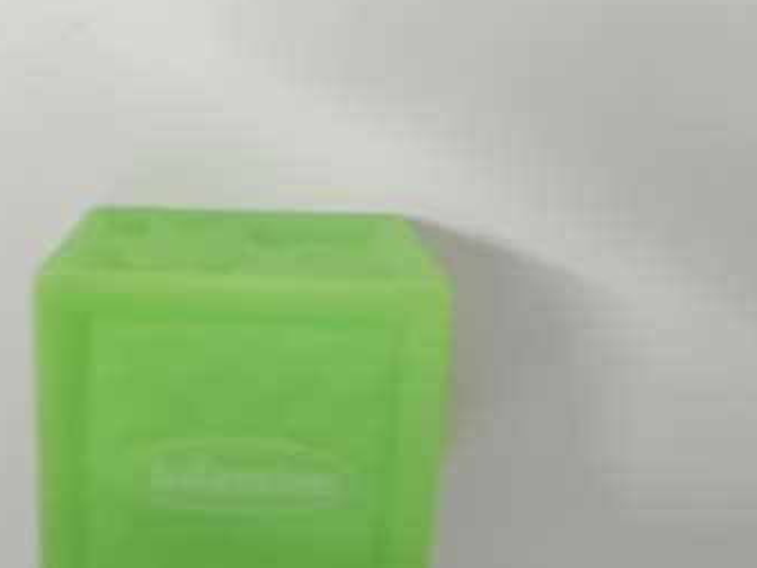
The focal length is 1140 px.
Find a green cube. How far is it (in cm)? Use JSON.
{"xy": [244, 366], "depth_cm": 14.9}
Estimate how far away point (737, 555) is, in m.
0.213
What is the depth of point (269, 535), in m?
0.154
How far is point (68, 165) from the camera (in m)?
0.193
